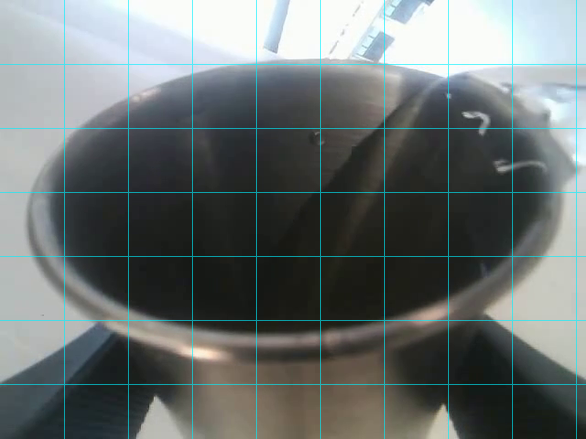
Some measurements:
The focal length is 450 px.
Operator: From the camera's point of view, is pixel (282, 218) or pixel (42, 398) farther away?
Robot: The farther one is pixel (282, 218).
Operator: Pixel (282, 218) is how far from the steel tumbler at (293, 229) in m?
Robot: 0.005 metres
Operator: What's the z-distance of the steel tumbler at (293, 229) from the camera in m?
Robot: 0.149 metres or so.
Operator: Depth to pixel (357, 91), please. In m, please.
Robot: 0.124 metres from the camera.
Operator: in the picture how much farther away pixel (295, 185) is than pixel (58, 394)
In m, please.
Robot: About 0.071 metres.
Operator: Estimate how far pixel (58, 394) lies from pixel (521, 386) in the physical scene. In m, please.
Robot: Around 0.075 metres, point to point.
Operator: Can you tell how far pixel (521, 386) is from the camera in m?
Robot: 0.077 metres or so.
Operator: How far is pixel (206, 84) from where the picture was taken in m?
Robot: Somewhere near 0.123 metres.
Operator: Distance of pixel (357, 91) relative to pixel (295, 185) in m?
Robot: My estimate is 0.035 metres.
